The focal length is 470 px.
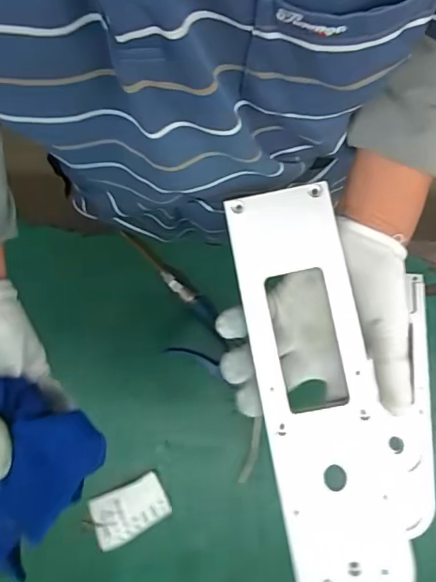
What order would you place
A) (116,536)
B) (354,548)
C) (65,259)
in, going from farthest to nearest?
(65,259), (116,536), (354,548)

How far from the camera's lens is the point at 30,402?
1.126ft

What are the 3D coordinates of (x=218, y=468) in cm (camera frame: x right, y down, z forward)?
(0.3, 20.6, 59.9)

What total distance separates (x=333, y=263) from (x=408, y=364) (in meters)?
0.086

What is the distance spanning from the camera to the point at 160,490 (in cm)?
59.4

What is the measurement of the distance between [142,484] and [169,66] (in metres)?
0.494

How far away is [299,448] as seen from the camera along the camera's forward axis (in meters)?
0.356

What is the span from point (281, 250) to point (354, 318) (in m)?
0.073

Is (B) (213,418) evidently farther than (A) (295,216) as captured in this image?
Yes

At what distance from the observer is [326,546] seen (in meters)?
0.352

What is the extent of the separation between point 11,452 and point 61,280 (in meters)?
0.376

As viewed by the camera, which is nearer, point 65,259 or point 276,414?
point 276,414

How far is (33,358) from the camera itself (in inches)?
14.75

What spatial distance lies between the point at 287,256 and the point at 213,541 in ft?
1.272

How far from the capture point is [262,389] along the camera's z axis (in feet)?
1.174

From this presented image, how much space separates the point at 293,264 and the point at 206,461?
0.339 metres

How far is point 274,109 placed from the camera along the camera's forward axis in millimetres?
289

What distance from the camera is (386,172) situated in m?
0.347

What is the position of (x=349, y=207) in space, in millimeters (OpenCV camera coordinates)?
(107, -68, 370)

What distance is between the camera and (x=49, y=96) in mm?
286

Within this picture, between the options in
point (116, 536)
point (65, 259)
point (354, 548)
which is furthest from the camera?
point (65, 259)

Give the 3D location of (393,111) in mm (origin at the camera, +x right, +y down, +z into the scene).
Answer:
(130, -133, 327)

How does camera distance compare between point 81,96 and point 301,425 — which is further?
point 301,425
